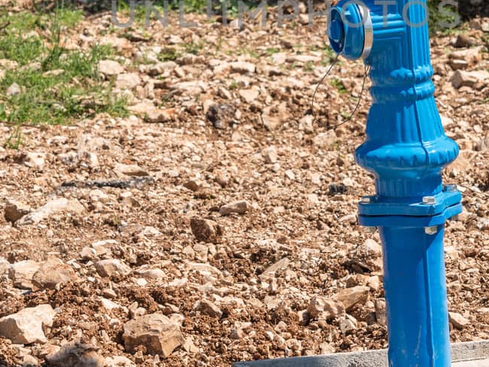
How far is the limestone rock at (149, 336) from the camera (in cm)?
382.0
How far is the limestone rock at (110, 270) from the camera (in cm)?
430.1
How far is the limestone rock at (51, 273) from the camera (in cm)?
420.7
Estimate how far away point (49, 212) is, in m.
5.000
